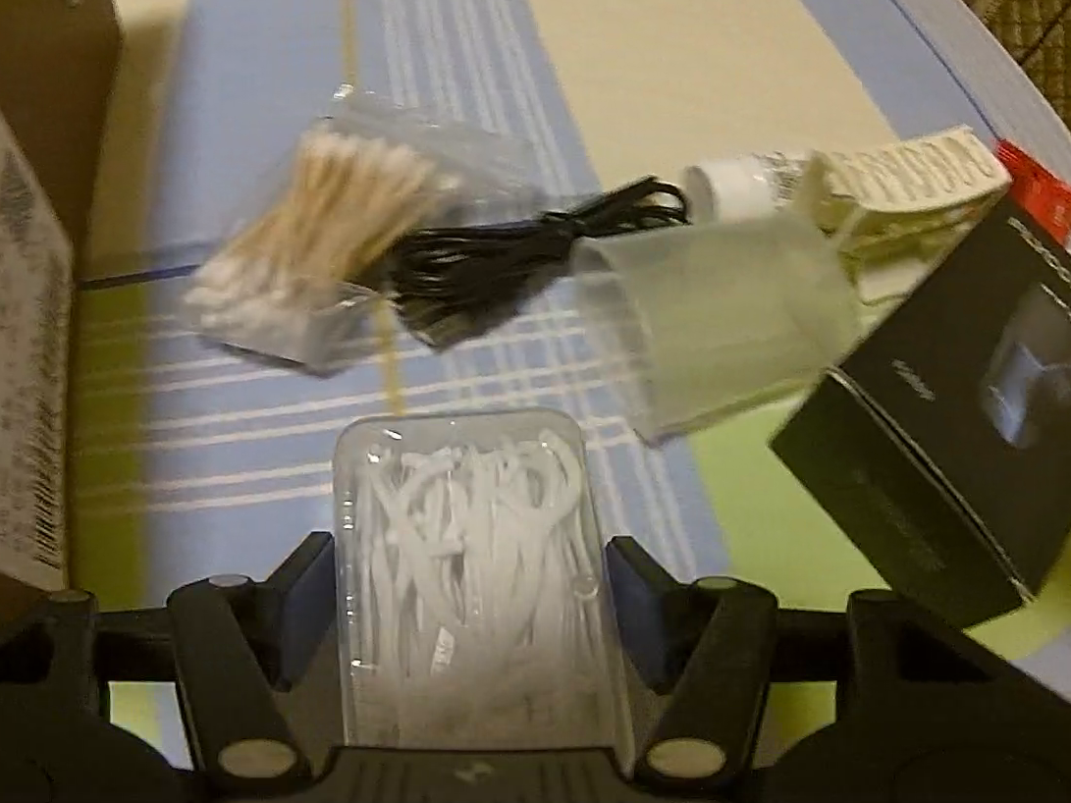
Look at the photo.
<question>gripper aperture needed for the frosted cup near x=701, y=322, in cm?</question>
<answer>It's about 5.2 cm across.</answer>
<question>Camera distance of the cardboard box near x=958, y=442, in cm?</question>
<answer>That's 14.8 cm.</answer>
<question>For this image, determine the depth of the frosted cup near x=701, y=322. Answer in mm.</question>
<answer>I'd say 185 mm.</answer>
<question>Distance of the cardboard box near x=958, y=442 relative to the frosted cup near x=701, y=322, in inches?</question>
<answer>2.9 in</answer>
